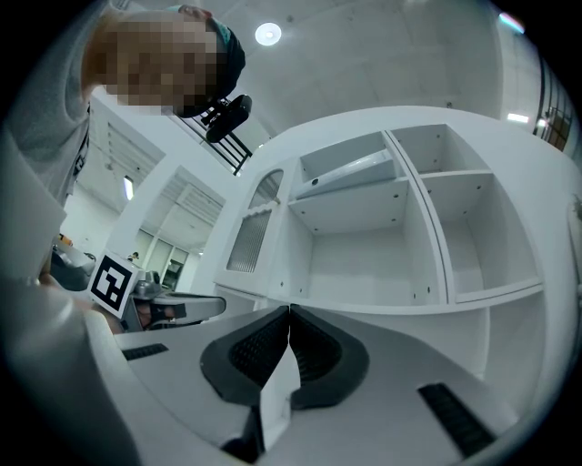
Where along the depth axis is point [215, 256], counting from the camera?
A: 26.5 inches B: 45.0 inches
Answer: B: 45.0 inches
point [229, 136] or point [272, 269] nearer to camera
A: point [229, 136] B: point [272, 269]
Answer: B: point [272, 269]
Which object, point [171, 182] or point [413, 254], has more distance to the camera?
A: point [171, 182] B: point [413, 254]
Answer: A: point [171, 182]
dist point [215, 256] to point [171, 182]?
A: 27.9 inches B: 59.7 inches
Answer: B: 59.7 inches
